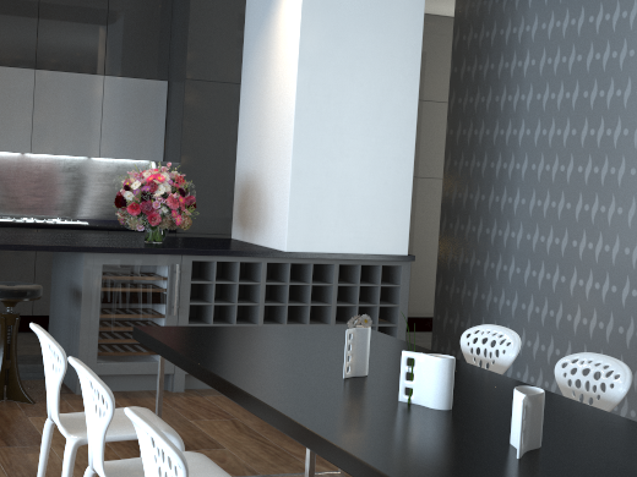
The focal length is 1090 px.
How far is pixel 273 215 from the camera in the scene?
24.3 ft

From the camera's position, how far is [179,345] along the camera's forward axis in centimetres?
456

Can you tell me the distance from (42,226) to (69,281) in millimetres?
1852

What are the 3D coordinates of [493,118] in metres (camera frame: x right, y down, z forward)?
(1.31, -0.91, 8.30)

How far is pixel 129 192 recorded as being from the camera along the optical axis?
6.97 metres

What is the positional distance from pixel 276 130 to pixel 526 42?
1.99 meters

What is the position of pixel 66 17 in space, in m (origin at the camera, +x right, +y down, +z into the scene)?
(-2.14, -1.89, 9.08)

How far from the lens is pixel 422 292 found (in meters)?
10.4

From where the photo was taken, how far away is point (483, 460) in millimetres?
3103

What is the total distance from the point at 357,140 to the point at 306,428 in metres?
4.27

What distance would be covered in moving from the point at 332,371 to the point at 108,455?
1.73 m

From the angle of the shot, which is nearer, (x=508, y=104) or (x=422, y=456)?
(x=422, y=456)

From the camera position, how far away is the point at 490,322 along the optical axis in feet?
27.1

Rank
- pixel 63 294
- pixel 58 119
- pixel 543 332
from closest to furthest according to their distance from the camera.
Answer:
1. pixel 63 294
2. pixel 543 332
3. pixel 58 119

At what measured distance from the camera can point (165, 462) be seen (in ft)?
9.59

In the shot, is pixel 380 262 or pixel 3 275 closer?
pixel 380 262

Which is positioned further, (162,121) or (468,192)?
(162,121)

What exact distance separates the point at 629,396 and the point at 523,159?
190 cm

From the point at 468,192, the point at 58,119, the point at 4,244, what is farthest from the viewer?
the point at 58,119

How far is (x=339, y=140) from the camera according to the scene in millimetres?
7327

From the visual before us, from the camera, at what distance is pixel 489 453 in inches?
126

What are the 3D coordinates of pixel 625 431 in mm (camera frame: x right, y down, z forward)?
(986, 620, 3614)

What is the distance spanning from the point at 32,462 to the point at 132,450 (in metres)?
0.56
